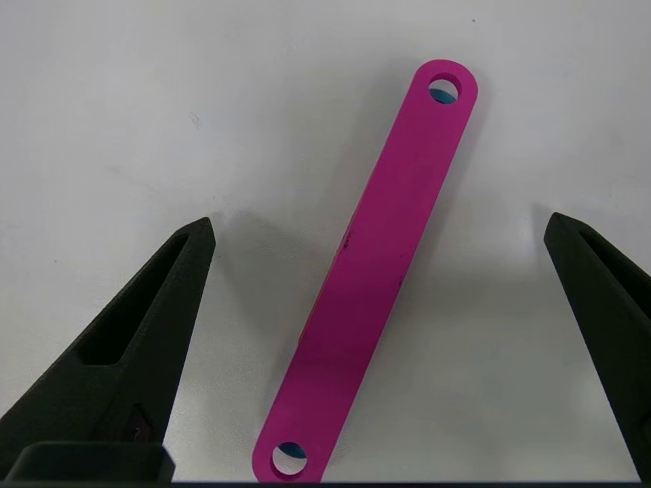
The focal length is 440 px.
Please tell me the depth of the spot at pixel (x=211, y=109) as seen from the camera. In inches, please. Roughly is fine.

6 inches

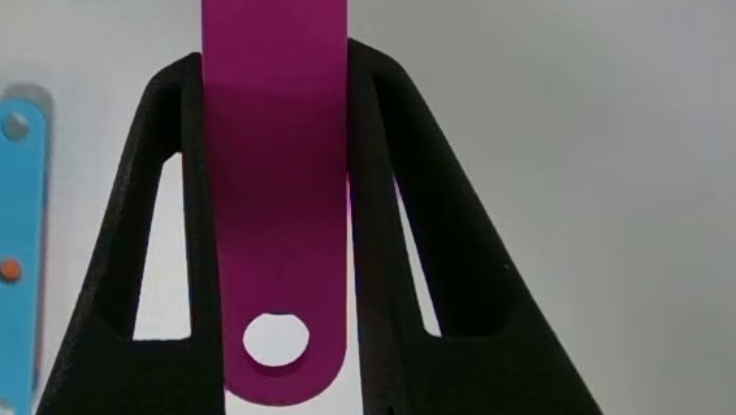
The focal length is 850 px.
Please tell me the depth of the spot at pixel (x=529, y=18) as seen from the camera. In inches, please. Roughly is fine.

12 inches

